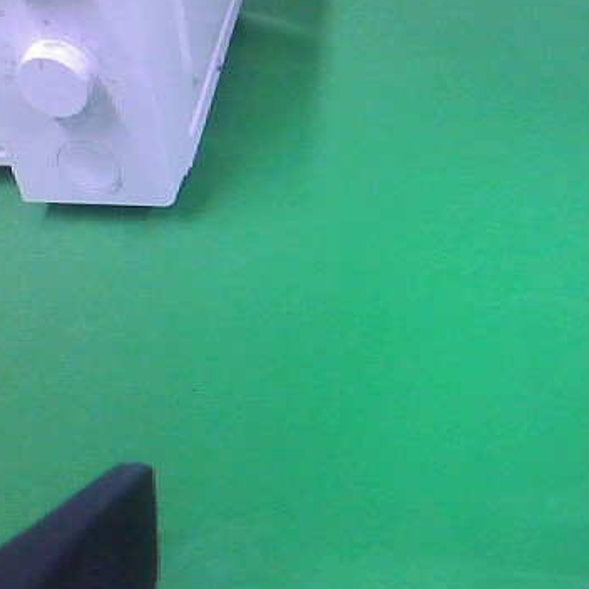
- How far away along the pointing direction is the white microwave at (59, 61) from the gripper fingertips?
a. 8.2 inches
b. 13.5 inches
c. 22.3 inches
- b. 13.5 inches
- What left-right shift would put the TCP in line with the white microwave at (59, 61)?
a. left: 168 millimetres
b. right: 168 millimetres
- a. left: 168 millimetres
